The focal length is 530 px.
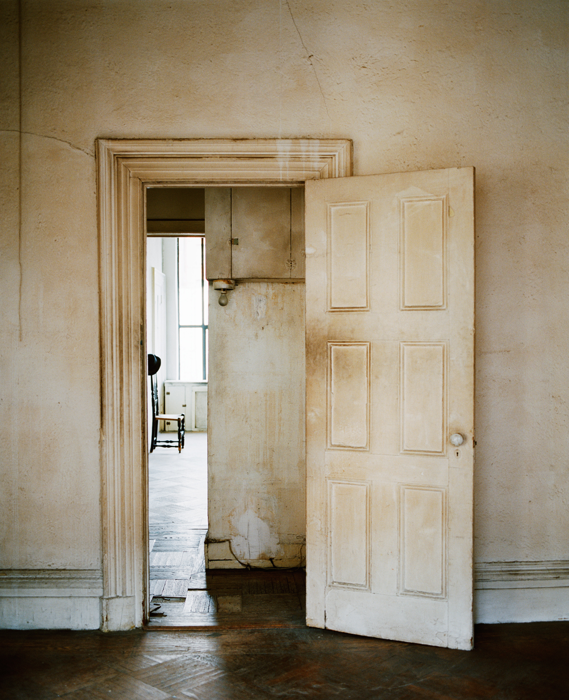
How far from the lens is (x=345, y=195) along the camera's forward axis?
115 inches

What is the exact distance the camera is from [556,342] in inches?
122

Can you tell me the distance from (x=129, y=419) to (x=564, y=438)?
2544 millimetres

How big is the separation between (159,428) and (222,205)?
6.94m

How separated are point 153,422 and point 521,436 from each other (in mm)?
6734

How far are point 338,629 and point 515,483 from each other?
1322 millimetres

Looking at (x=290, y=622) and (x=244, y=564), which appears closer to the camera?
(x=290, y=622)

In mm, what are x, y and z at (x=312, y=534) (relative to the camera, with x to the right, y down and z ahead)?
(157, 1052, 3035)

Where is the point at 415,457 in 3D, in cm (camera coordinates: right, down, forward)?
(71, 58, 287)

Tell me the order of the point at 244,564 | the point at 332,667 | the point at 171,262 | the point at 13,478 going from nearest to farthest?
1. the point at 332,667
2. the point at 13,478
3. the point at 244,564
4. the point at 171,262

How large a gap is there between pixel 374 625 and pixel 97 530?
166cm

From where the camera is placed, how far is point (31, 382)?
10.2ft

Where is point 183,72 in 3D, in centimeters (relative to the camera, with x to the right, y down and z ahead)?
(-58, -159, 304)

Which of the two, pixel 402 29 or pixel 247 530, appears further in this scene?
pixel 247 530

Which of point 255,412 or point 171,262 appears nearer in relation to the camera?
point 255,412

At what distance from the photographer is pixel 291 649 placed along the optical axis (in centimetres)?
281

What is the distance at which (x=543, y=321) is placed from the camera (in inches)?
122

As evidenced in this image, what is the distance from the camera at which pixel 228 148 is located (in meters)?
3.05

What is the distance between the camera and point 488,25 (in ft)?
9.92

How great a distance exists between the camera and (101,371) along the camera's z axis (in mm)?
3066

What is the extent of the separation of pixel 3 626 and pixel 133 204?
8.36 feet

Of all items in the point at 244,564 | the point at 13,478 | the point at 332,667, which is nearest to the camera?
the point at 332,667

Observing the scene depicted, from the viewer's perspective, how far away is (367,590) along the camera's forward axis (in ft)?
9.59
